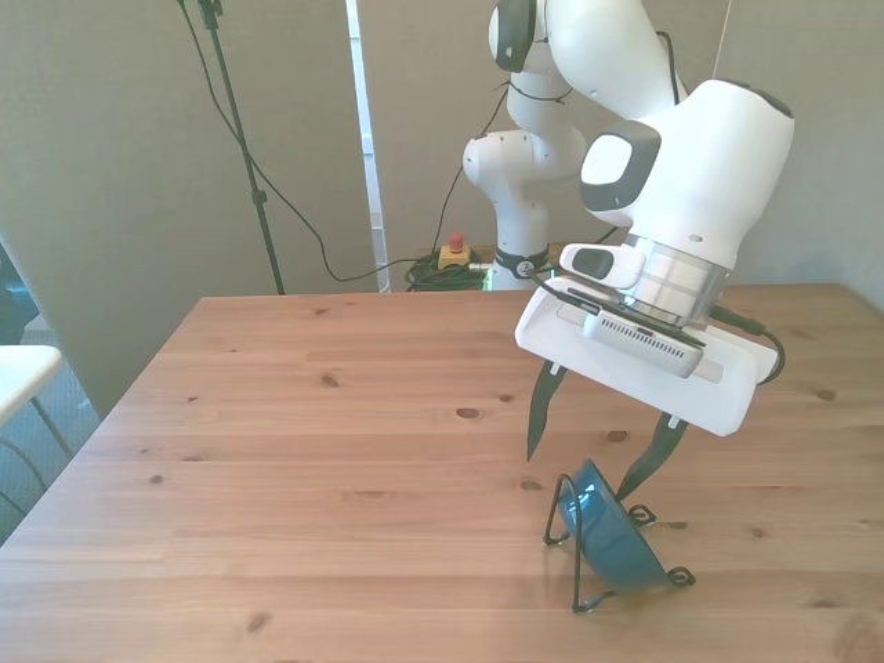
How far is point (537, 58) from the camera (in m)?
0.76
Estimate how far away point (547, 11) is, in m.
0.64
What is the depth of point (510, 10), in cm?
72.2
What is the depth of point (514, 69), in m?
0.78
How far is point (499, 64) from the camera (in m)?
0.78
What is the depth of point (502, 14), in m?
0.73
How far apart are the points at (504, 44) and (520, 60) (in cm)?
3.0
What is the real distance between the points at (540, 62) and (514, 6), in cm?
8.2
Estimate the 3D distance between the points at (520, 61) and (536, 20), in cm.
5.8
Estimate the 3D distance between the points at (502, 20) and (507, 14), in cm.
1.0
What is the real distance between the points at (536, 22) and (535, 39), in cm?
2.1
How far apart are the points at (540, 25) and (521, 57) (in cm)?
5.0
